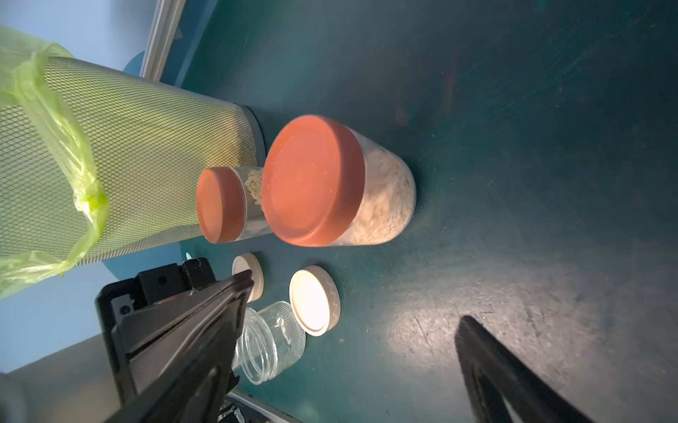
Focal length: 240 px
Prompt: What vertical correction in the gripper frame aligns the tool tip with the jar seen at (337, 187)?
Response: It's 3.2 cm up in the gripper's frame.

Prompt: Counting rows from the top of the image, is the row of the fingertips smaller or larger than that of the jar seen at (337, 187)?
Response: The row number is larger for the fingertips.

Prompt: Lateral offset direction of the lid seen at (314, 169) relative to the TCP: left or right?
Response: Hmm, left.

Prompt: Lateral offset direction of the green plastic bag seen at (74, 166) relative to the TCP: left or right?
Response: Hmm, left.

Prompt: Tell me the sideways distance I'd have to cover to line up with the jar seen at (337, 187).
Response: Just about 0.2 cm left.

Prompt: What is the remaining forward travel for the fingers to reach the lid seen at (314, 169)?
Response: Looks like 7.7 cm.

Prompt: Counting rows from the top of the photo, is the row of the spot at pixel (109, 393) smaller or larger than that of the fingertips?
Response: The row number is larger for the spot at pixel (109, 393).

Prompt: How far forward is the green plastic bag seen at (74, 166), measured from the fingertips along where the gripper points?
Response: About 13.7 cm.

